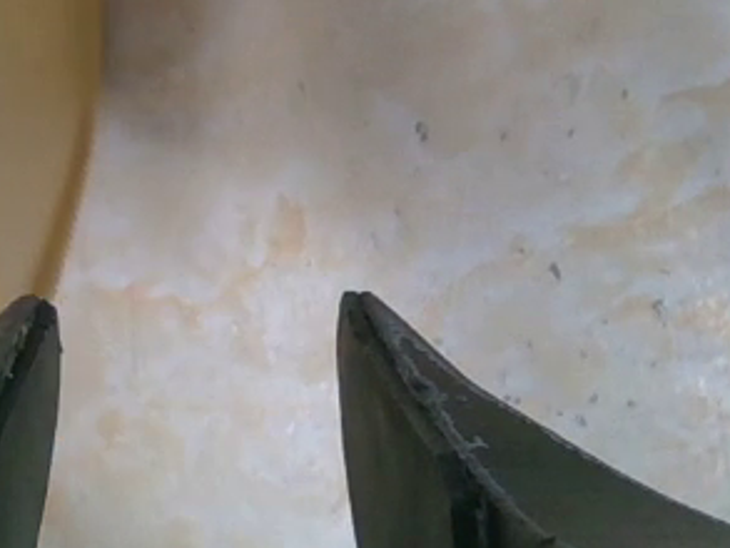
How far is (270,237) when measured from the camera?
1.179ft

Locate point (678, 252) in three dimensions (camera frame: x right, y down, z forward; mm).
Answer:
(82, -6, 299)

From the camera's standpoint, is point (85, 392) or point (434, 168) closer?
point (434, 168)

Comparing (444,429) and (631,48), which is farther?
(631,48)

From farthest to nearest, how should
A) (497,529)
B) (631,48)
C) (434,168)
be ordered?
(434,168) → (631,48) → (497,529)

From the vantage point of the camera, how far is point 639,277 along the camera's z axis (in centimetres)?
30.5

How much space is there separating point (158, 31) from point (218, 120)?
41 mm

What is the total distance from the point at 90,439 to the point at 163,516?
4.1cm

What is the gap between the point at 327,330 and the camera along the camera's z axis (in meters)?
0.354

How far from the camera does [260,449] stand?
37.3 centimetres

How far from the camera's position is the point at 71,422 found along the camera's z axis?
41.4 centimetres

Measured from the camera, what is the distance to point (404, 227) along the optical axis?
1.102ft

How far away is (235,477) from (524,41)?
0.584 ft

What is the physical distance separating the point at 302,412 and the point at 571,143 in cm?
12.6

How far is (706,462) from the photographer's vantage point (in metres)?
0.305

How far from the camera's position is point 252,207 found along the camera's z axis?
0.360m

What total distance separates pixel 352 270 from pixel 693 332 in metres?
0.102

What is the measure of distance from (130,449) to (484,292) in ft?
0.506

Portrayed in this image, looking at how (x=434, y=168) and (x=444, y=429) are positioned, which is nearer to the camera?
(x=444, y=429)

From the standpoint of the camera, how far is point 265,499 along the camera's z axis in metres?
0.375

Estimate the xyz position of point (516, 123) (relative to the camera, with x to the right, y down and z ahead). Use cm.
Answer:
(4.3, -4.4, 31.4)

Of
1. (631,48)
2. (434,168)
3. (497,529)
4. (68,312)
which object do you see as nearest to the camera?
(497,529)

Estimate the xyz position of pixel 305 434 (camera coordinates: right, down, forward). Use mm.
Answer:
(-21, 52, 364)
